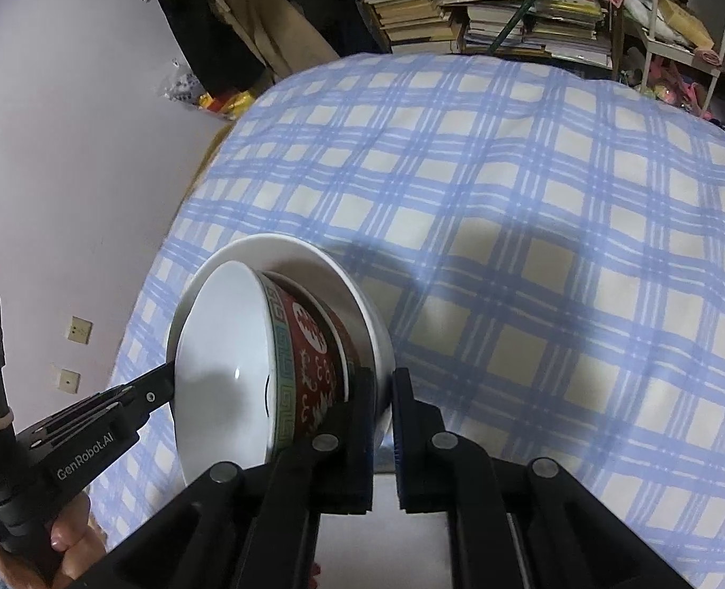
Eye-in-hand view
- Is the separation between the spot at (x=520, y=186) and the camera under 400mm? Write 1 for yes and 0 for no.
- 1
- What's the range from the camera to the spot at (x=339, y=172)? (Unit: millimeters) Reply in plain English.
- The camera sees the spot at (x=339, y=172) at a depth of 269mm.
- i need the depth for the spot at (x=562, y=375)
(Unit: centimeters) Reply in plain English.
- The spot at (x=562, y=375) sits 15.6cm from the camera.
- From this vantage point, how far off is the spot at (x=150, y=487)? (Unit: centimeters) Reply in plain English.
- In camera coordinates, the spot at (x=150, y=487) has a depth of 25.7cm.
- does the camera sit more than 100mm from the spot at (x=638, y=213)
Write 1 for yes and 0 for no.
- 1
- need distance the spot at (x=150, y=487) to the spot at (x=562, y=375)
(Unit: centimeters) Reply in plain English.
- distance from the spot at (x=150, y=487) to the spot at (x=562, y=375) is roughly 39.7cm
